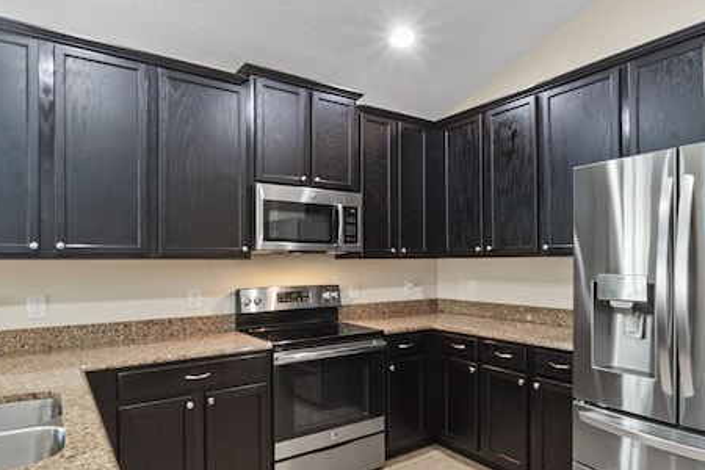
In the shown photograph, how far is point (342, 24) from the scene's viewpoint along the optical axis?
291 centimetres

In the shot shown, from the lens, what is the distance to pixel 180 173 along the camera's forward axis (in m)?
2.73

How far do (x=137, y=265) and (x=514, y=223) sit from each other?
2.41 m

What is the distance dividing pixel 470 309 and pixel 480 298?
135 mm

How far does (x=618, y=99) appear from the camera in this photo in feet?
8.41

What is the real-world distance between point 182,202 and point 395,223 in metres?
1.52

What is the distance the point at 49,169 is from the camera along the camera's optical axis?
7.91 ft

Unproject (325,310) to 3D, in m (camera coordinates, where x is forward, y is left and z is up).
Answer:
(3.48, 0.20, -0.57)

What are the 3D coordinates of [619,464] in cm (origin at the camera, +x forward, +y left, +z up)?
(188, -117, -101)

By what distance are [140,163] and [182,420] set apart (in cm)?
137

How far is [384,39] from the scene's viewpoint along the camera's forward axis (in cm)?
313

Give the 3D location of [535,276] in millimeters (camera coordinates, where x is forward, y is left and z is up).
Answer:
(3287, -1338, -306)

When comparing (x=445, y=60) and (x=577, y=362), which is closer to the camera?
(x=577, y=362)

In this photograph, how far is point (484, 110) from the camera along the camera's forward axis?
3.40 m

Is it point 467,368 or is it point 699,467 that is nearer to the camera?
point 699,467

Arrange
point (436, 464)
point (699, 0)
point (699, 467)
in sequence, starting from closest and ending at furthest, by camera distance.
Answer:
point (699, 467) → point (699, 0) → point (436, 464)

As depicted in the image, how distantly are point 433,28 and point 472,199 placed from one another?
1.19 m

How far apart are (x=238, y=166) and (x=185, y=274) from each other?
77cm

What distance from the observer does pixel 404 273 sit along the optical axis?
156 inches

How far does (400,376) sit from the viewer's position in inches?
125

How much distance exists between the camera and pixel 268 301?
3219 mm

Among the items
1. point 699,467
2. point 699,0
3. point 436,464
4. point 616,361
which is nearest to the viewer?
point 699,467

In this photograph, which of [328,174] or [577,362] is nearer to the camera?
[577,362]
